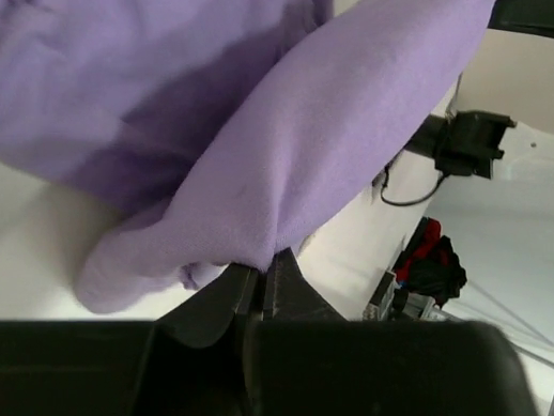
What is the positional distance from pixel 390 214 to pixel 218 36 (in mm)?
644

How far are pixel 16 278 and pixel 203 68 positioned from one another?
5.79 inches

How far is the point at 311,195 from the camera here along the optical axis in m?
0.143

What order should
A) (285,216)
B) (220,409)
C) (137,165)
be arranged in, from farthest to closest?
(137,165) → (285,216) → (220,409)

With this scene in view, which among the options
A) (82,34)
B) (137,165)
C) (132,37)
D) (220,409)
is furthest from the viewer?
(137,165)

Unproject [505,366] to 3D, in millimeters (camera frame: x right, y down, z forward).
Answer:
(18, 13, 33)

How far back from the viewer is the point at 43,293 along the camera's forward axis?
212mm

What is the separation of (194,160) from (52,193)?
0.281ft

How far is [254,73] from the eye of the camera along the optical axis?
28.3cm

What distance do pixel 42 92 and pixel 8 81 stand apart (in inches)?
0.52

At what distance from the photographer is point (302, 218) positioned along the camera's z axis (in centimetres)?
14.2

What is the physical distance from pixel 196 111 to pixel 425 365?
0.237 m

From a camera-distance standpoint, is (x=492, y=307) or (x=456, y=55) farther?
(x=492, y=307)

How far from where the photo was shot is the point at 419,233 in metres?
2.012

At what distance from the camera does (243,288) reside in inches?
3.93

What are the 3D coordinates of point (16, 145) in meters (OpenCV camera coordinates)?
(-0.107, -0.025, 0.172)

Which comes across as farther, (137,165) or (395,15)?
(137,165)

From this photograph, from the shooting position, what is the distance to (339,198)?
15.6cm

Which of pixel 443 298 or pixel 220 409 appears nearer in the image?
pixel 220 409

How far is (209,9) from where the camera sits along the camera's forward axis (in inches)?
9.10

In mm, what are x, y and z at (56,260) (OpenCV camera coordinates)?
(-111, 26, 211)

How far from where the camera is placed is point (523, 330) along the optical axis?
2.784 metres

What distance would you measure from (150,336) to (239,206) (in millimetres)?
100
